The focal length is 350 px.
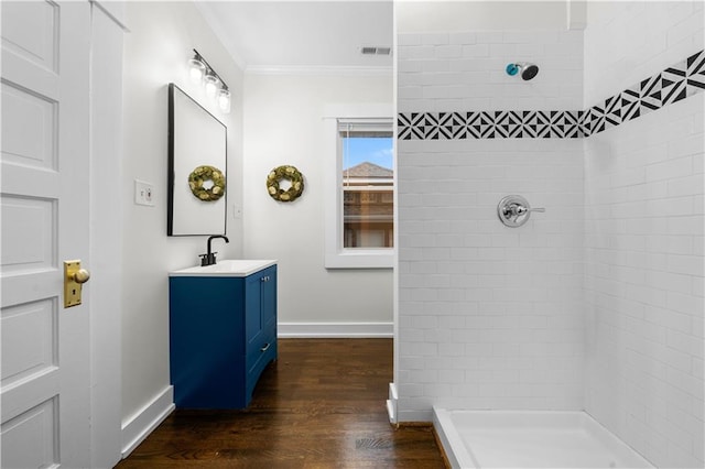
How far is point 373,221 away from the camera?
3455mm

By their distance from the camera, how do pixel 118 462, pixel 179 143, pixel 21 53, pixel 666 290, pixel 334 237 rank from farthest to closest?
pixel 334 237 > pixel 179 143 > pixel 118 462 > pixel 666 290 > pixel 21 53

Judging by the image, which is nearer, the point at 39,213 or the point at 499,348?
the point at 39,213

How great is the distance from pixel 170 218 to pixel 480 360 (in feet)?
6.01

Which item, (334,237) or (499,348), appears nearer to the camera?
(499,348)

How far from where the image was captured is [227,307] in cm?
193

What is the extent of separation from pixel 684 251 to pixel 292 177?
8.84 ft

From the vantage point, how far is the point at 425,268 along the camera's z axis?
1748mm

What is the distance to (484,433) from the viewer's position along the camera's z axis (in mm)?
1675

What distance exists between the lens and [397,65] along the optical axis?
5.80 ft

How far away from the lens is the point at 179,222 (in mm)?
2070

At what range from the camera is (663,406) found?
1277mm

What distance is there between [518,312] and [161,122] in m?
2.11

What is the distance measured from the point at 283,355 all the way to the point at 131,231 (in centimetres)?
161

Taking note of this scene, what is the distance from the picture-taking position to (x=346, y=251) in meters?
3.38

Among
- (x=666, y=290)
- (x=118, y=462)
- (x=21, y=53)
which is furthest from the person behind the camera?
(x=118, y=462)

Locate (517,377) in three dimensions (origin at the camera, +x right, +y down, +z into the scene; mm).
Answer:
(819, 710, 1740)

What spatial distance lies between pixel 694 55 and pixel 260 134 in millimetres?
2923

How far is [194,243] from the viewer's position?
2.32 m

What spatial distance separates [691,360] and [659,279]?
283 millimetres

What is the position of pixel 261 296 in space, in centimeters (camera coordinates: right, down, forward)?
(-59, 41, 229)

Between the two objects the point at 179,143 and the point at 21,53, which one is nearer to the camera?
the point at 21,53

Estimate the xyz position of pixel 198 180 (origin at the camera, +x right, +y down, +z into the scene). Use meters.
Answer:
(-1.01, -0.36, 2.31)
